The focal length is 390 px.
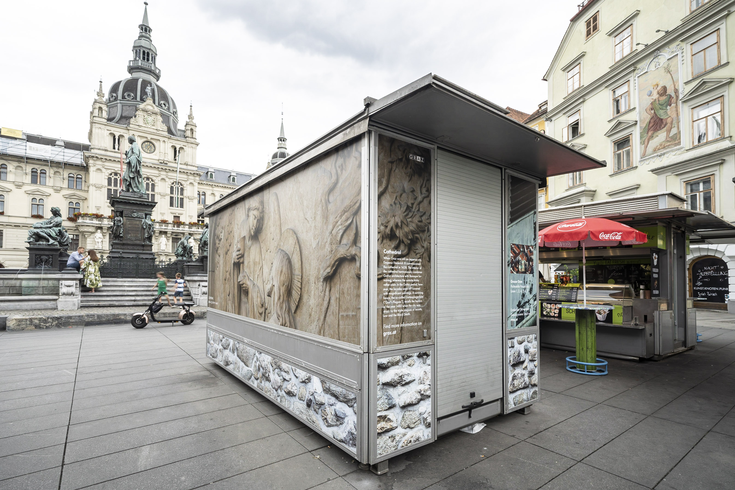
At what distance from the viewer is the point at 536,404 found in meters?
4.99

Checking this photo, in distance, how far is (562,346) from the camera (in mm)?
8727

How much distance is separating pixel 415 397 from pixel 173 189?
6106 cm

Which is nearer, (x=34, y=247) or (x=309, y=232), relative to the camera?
(x=309, y=232)

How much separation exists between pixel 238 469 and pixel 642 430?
163 inches

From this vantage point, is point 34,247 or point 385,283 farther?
point 34,247

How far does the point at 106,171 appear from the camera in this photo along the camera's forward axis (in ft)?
167

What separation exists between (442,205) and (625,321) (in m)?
6.39

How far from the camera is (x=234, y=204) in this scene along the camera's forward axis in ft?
20.5

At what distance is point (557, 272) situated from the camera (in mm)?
13609

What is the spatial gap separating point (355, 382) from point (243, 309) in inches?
116

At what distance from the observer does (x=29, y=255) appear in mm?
14164

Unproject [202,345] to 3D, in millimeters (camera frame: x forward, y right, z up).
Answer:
(8930, -3827, -2333)

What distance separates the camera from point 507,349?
441 cm

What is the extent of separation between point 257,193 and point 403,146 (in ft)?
8.71

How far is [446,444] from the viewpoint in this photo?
12.4ft

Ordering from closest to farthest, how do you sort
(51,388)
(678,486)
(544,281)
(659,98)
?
(678,486) < (51,388) < (544,281) < (659,98)

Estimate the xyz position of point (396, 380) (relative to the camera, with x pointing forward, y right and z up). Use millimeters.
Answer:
(3385, 253, -1192)

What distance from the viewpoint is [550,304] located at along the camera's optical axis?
8969mm

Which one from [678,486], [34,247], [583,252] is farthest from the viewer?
[34,247]

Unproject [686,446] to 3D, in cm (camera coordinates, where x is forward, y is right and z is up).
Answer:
(375, 311, -196)

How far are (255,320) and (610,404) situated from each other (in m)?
4.79

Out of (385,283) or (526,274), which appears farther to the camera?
(526,274)
